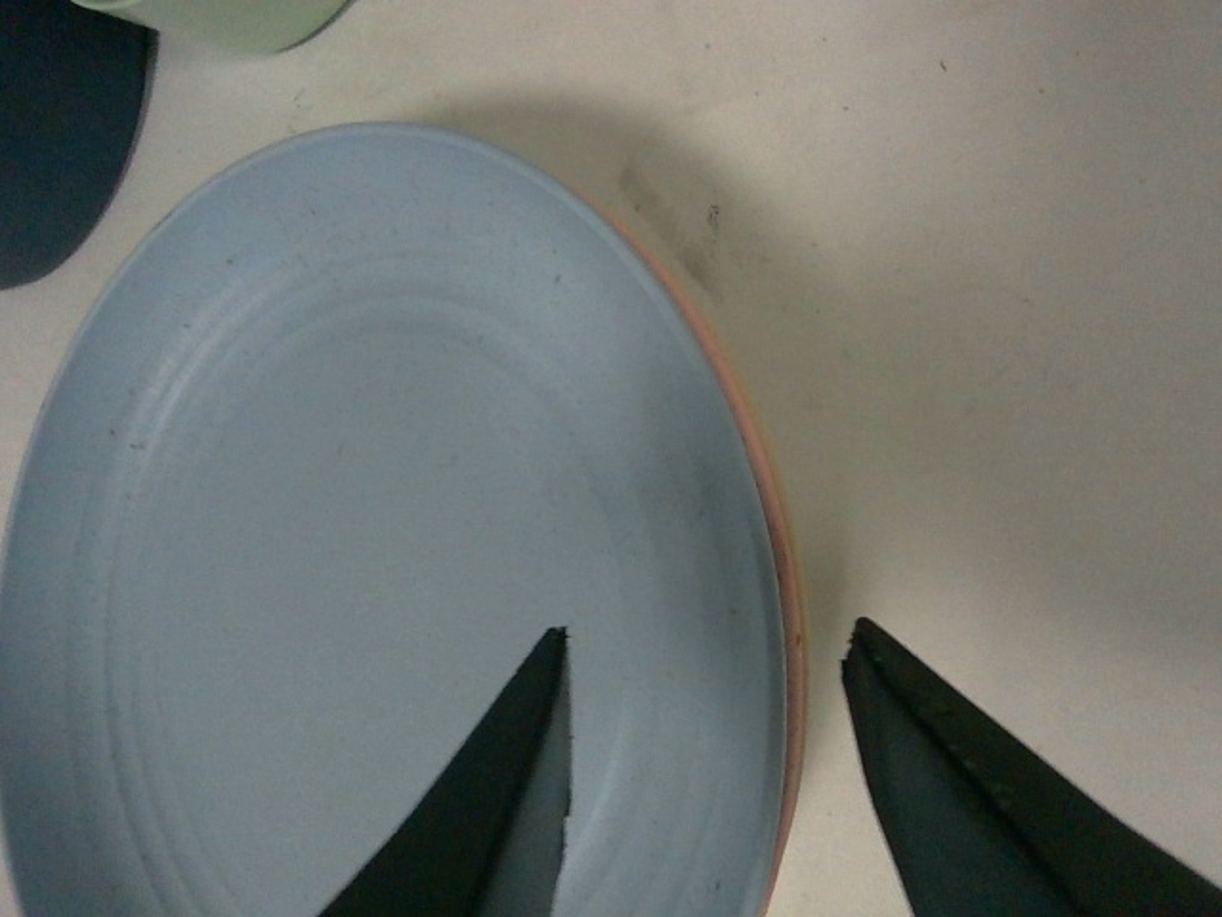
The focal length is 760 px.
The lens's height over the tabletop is 156 millimetres.
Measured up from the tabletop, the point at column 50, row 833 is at 41 millimetres.
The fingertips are 63 millimetres off the tabletop.
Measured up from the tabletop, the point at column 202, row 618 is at 16 millimetres.
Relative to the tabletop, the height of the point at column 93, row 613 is 29 millimetres.
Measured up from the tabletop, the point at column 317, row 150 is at 37 millimetres.
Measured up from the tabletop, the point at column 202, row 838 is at 24 millimetres.
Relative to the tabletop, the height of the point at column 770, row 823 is 31 millimetres.
